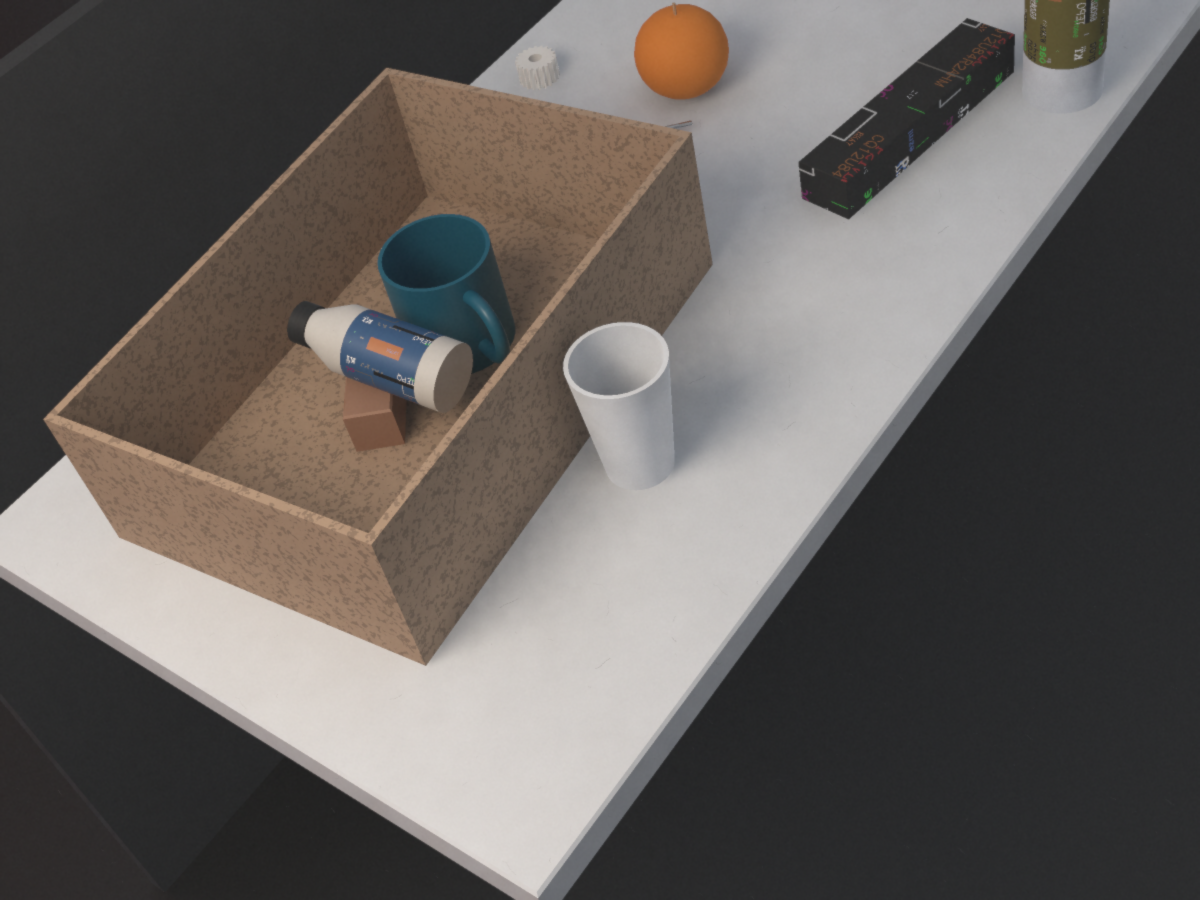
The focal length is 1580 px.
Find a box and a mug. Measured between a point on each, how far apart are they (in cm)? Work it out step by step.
Box: at (906, 118), depth ≈ 117.2 cm
Mug: at (458, 301), depth ≈ 107.1 cm
Difference across the image ≈ 35.3 cm
Depth difference = 117.2 - 107.1 = 10.1 cm
Straight-line distance = √(difference across the image² + depth difference²) = √(35.3² + 10.1²) = 36.7 cm
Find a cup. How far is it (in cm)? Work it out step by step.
Position in the image: (630, 417)
Edge pixels: (601, 326), (666, 477)
Size in the image = √((666 - 601)² + (477 - 326)²) = 164 px
Physical size ≈ 10.7 cm
Distance = focal length · physical size / size in the image = 1580 · 10.7 / 164 = 103.1 cm
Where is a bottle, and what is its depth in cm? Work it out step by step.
Position in the image: (385, 353)
Edge pixels: (290, 317), (467, 383)
Size in the image = √((467 - 290)² + (383 - 317)²) = 189 px
Physical size ≈ 13.0 cm
Distance = focal length · physical size / size in the image = 1580 · 13.0 / 189 = 108.7 cm
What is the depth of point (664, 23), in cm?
125.0
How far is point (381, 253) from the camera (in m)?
1.095
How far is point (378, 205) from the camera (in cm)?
121.3
